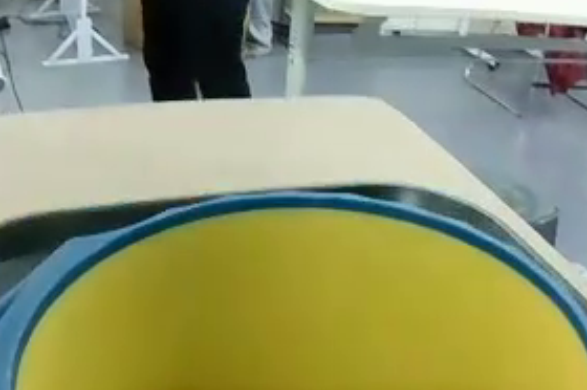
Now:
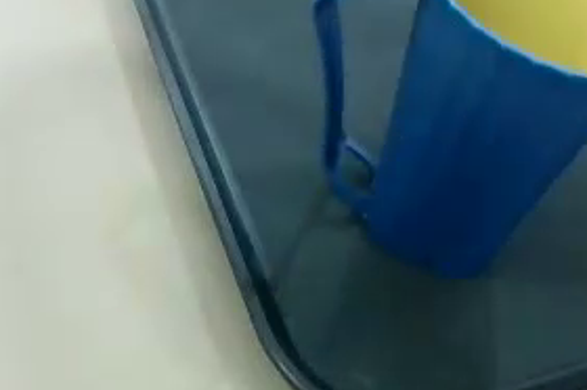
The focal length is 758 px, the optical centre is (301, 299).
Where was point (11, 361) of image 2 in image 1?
out of view
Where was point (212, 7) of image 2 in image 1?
hidden
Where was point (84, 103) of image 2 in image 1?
out of view
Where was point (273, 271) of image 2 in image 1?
out of view
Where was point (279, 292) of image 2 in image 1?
out of view
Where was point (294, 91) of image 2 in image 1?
out of view
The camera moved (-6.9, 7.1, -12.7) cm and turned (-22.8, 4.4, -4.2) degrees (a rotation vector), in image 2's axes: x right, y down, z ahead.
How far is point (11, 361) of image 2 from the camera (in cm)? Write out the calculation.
Match in image 1: out of view, so can't triangulate
Estimated depth ≈ 25.0 cm
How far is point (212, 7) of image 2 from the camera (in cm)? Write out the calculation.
Match in image 1: hidden, so can't triangulate
Estimated depth ≈ 36.5 cm
